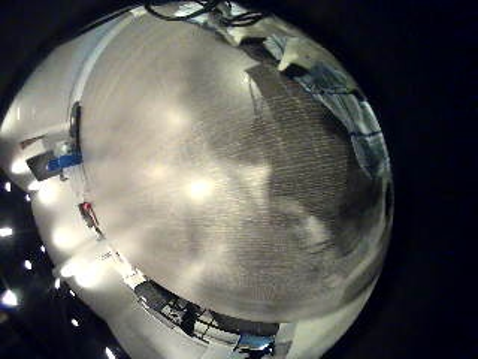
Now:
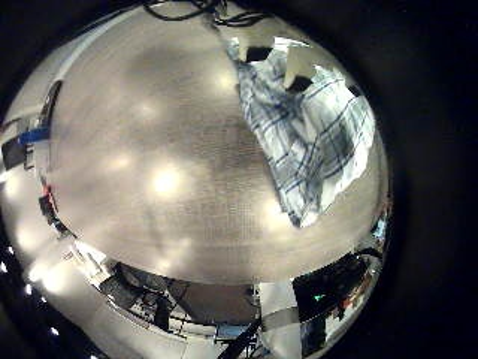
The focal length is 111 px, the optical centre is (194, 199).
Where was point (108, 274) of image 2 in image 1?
[143, 278]
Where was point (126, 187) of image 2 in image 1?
[164, 245]
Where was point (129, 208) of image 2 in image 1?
[168, 259]
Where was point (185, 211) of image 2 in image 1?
[221, 278]
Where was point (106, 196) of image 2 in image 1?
[146, 242]
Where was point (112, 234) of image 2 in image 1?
[153, 266]
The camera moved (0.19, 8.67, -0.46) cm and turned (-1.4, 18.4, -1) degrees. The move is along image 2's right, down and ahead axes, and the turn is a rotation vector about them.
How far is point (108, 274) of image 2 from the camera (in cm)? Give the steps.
In image 1: (143, 278)
Lens distortion: too large to triangulate
Depth by eye ≈ 80.8 cm
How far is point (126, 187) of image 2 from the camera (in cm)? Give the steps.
In image 1: (164, 245)
Lens distortion: too large to triangulate
Depth by eye ≈ 15.2 cm
